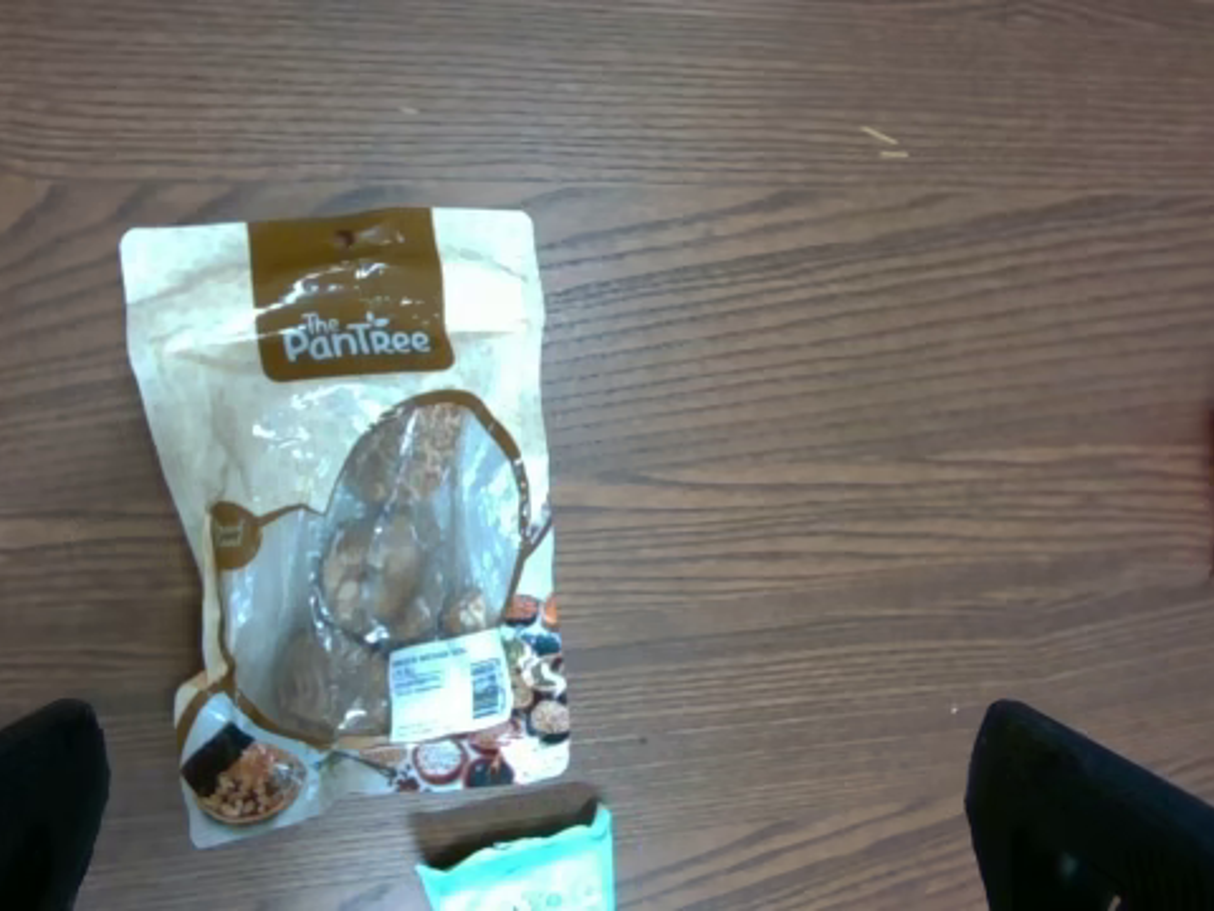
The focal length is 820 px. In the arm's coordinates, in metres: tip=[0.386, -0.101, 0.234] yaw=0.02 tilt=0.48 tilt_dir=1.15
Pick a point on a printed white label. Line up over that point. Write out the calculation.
Printed white label: pixel (451, 674)
Where the gripper would land: (398, 532)
Error right in the picture ≈ 0.021 m
Error up in the picture ≈ -0.055 m
Picture right, in the arm's axes = (cos(yaw), sin(yaw)) = (cos(0.02), sin(0.02)) = (1.000, 0.020)
Picture up, in the arm's axes = (-sin(yaw), cos(yaw)) = (-0.020, 1.000)
Move = error right × picture right + error up × picture up = 0.021 × (1.000, 0.020) + (-0.055) × (-0.020, 1.000) = (0.022, -0.055) m
Goal = tip + move = (0.386, -0.101) + (0.022, -0.055) = (0.408, -0.156) m
Distance to move = √(0.022² + (-0.055)²) = 0.059 m
Lined up before moving (within 0.02 m)? 0.059 ≥ 0.02, so no
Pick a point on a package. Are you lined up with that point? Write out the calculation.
Package: pixel (337, 332)
Where the gripper would land: (398, 532)
Error right in the picture ≈ -0.022 m
Error up in the picture ≈ 0.072 m
Picture right, in the arm's axes = (cos(yaw), sin(yaw)) = (cos(0.02), sin(0.02)) = (1.000, 0.020)
Picture up, in the arm's axes = (-sin(yaw), cos(yaw)) = (-0.020, 1.000)
Move = error right × picture right + error up × picture up = -0.022 × (1.000, 0.020) + 0.072 × (-0.020, 1.000) = (-0.023, 0.072) m
Goal = tip + move = (0.386, -0.101) + (-0.023, 0.072) = (0.363, -0.029) m
Distance to move = √((-0.023)² + 0.072²) = 0.076 m
Lined up (within 0.02 m)? 0.076 ≥ 0.02, so no
